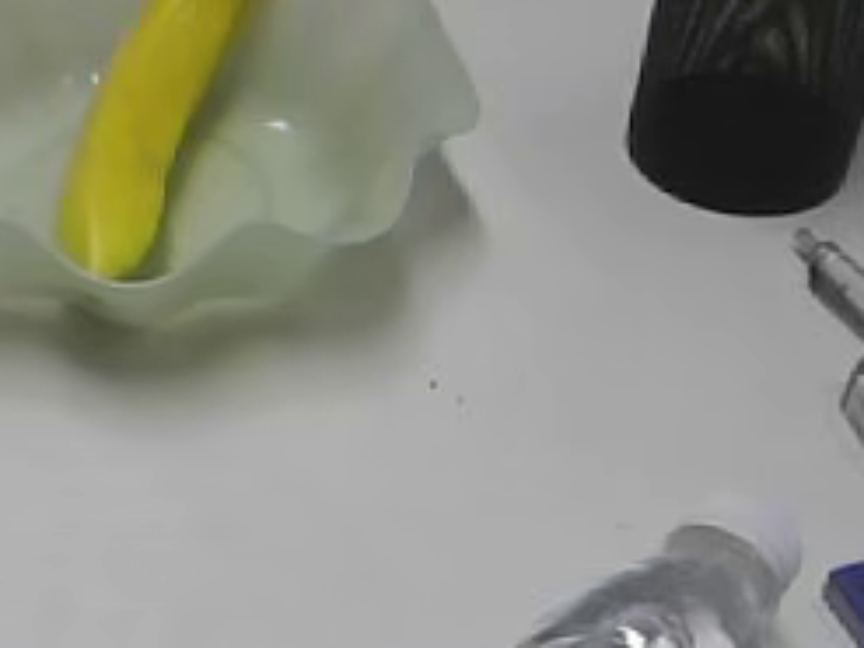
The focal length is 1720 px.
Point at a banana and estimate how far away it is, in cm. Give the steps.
Position in the image: (155, 82)
Edges: (136, 23), (220, 57)
Size in pixels = √((220 − 136)² + (57 − 23)²) = 91 px
Actual size ≈ 3.1 cm
Distance from the camera = focal length × actual size ÷ size in pixels = 1720 × 3.1 ÷ 91 = 58.6 cm
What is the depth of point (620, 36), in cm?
67.4
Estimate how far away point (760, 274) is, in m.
0.574
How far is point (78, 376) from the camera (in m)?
0.530
